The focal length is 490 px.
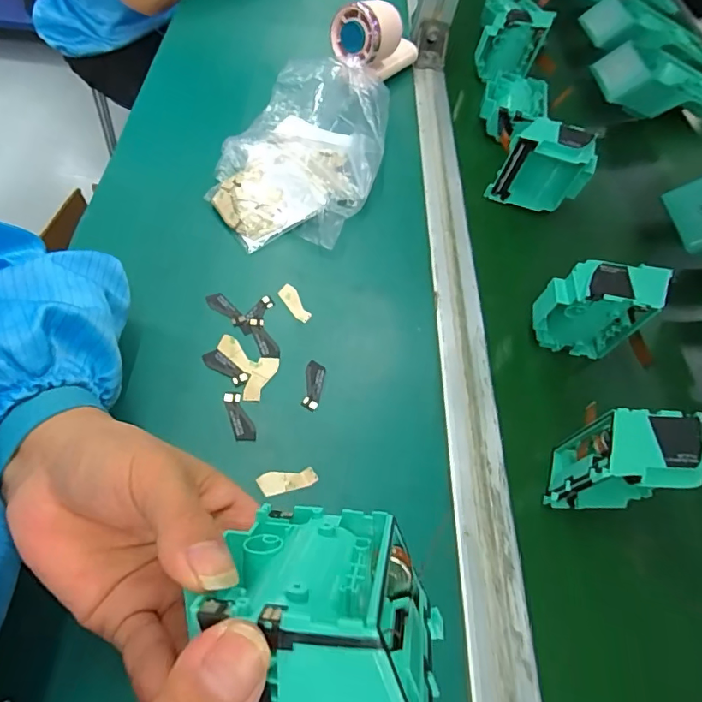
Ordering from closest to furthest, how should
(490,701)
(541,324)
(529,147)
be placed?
(490,701)
(541,324)
(529,147)

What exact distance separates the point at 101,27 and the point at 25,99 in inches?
47.26

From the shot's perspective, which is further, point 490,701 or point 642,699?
point 642,699

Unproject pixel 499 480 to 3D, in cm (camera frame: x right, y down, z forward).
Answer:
(9.6, 8.4, 33.6)

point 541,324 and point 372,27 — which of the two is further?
point 372,27

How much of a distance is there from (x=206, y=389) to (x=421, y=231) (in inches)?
9.46

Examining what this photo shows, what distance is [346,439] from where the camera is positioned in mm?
333

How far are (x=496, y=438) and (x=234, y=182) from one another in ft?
0.977

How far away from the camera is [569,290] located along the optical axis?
13.85 inches

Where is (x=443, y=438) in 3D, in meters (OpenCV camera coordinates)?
(0.063, 0.059, 0.346)

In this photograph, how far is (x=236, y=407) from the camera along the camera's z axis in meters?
0.331

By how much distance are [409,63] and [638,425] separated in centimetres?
47.9

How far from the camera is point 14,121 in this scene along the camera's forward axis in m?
1.580

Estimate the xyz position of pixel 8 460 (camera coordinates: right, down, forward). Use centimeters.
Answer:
(-14.8, 4.7, 20.3)

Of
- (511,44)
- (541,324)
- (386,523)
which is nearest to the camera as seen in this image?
(386,523)

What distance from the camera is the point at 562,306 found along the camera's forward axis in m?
0.362

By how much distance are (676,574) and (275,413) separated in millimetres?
271

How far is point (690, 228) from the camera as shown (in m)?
0.463

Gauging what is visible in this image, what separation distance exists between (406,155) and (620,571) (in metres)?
0.394

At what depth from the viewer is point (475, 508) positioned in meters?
0.326

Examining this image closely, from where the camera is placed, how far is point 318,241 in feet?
1.324

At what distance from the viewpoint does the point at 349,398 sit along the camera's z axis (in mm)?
347

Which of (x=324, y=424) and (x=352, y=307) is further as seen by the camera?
(x=352, y=307)
